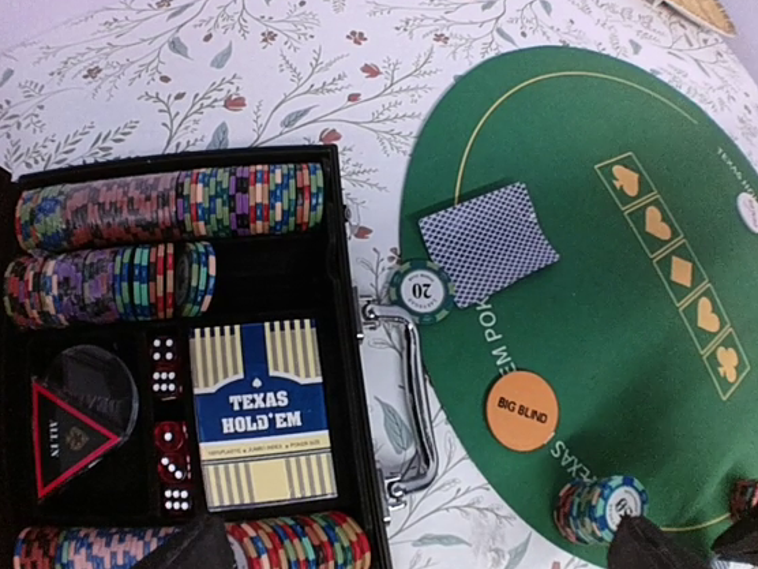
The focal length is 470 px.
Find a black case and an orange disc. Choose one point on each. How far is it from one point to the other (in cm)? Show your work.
Black case: pixel (291, 276), depth ≈ 25.0 cm
Orange disc: pixel (521, 403), depth ≈ 27.4 cm
Gap across the image ≈ 15.3 cm
Depth gap = 27.4 − 25.0 = 2.4 cm
Distance = √(gap across the image² + depth gap²) = √(15.3² + 2.4²) = 15.5 cm
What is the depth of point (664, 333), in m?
0.324
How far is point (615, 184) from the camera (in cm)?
35.2
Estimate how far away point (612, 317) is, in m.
0.314
